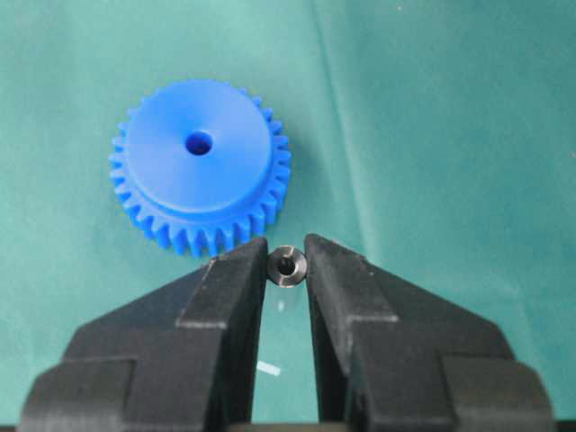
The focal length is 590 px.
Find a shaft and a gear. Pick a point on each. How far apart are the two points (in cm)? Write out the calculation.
Shaft: pixel (288, 266), depth ≈ 16.0 cm
Gear: pixel (200, 162), depth ≈ 28.0 cm
Gap across the image ≈ 5.8 cm
Depth gap = 28.0 - 16.0 = 12.0 cm
Total distance = sqrt(gap across the image^2 + depth gap^2) = sqrt(5.8^2 + 12.0^2) = 13.3 cm
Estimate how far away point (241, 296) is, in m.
0.109
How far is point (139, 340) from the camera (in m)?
0.084
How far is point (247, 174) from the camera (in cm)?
28.1
